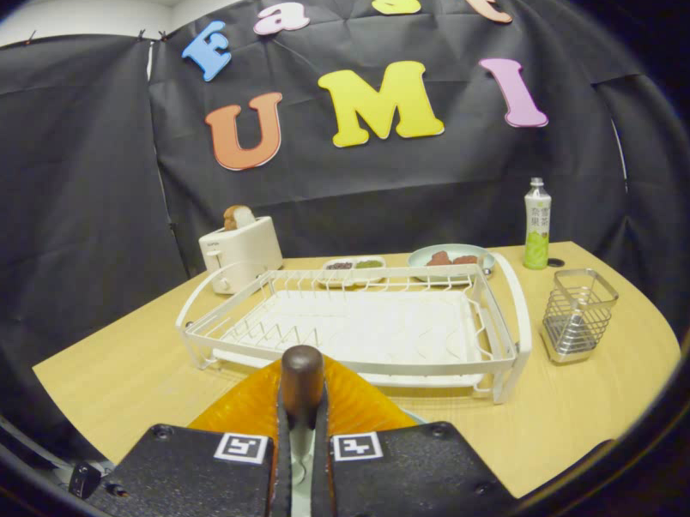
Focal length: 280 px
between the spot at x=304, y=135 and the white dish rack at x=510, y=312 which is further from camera That would be the spot at x=304, y=135.
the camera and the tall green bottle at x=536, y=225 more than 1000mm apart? no
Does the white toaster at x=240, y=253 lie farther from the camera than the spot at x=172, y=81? no
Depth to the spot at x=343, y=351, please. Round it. It's about 37cm away.
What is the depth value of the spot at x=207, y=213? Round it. That's 95cm.
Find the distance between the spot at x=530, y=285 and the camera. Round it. The depth is 47cm.
